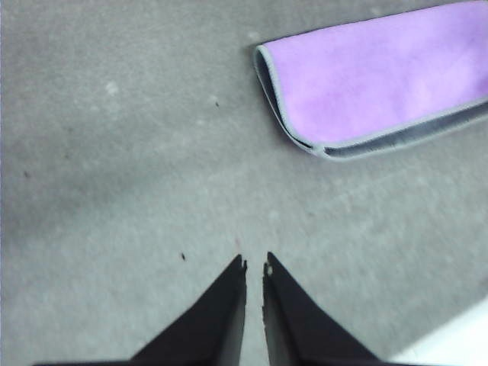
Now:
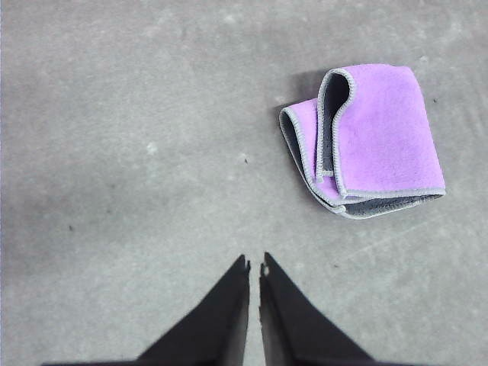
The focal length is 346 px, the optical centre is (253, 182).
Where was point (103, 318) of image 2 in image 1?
[66, 267]
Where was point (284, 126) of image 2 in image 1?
[259, 66]
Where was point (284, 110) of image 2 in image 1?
[259, 48]
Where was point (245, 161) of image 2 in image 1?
[215, 104]
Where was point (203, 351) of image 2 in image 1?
on the gripper
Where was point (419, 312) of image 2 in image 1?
[393, 258]
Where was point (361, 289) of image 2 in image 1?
[336, 237]
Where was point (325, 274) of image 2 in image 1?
[300, 222]
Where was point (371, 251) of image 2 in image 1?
[347, 199]
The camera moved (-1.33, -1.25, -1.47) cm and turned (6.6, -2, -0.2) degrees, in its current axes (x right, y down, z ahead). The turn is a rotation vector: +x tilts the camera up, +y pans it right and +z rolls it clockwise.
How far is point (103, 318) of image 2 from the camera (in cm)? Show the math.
Same point in image 1: (66, 267)
Lens distortion: small
Corrected for the turn = (66, 267) rotated by (-6.6, 2, 0.2) degrees = (75, 308)
Parallax in x = 75 - 103 = -28 px
Pixels from centre = 75 - 253 = -178 px
Depth = (focal length * move right - pixels from centre * move ahead) / parallax = (346 * (-1.33) - (-178) * (-1.47)) / (-28) = (-460.18 - 261.66) / (-28) = -721.84 / (-28) = 25.8 cm
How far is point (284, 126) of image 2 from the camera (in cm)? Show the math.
Same point in image 1: (259, 66)
Lens distortion: small
Corrected for the turn = (259, 66) rotated by (-6.6, 2, 0.2) degrees = (271, 109)
Parallax in y = 109 - 126 = -17 px
Pixels from centre = 109 - 182 = -73 px
Depth = (focal length * move down - pixels from centre * move ahead) / parallax = (346 * (-1.25) - (-73) * (-1.47)) / (-17) = (-432.5 - 107.31) / (-17) = -539.81 / (-17) = 31.8 cm
